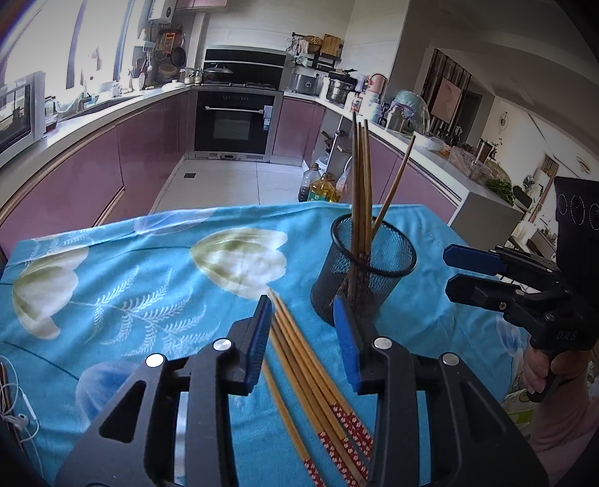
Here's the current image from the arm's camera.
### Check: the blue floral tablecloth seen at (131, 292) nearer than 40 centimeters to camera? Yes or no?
yes

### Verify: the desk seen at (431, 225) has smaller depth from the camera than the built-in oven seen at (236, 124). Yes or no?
yes

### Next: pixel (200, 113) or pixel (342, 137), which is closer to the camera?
pixel (342, 137)

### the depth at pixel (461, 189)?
roughly 61.0 centimeters

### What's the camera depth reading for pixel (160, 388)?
roughly 5.1 centimeters

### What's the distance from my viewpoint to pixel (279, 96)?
roughly 191.3 centimeters

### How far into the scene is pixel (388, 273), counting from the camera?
roughly 17.9 centimeters

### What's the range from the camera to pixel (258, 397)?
roughly 16.6 centimeters

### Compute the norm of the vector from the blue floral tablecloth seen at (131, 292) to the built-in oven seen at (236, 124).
roughly 225.5 centimeters

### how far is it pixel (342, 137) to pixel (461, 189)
roughly 119.0 centimeters

